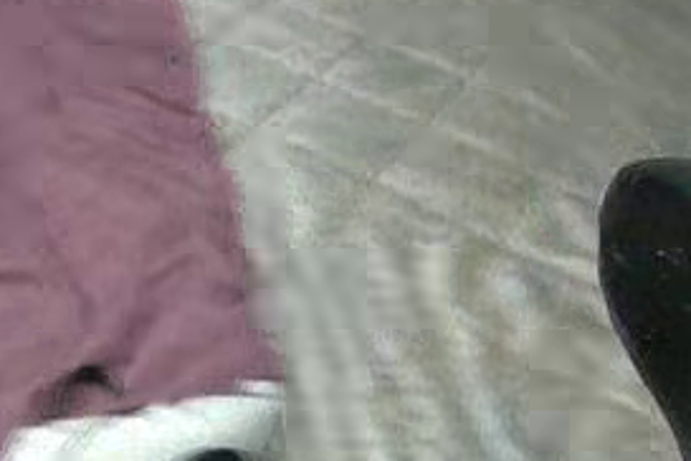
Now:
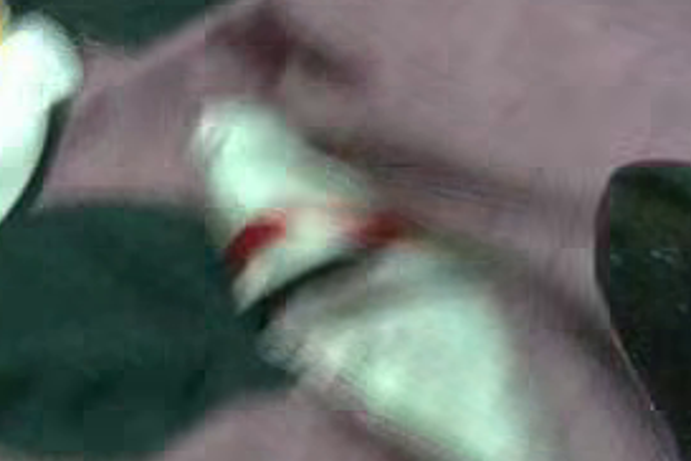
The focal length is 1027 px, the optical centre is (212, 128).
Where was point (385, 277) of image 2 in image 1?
out of view
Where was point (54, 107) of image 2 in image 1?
out of view
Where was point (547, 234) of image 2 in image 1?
out of view
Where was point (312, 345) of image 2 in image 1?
out of view
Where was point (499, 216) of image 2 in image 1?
out of view
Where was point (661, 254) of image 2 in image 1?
on the gripper
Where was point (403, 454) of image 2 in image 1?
out of view
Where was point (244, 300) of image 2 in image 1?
out of view
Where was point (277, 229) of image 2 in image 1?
out of view
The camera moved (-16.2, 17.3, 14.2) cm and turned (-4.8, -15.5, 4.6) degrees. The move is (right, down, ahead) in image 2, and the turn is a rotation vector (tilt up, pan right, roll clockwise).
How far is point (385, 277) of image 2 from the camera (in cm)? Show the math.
Same point in image 1: out of view, so can't triangulate
Depth ≈ 22.1 cm
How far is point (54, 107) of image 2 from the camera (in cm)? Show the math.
Same point in image 1: out of view, so can't triangulate
Depth ≈ 30.7 cm
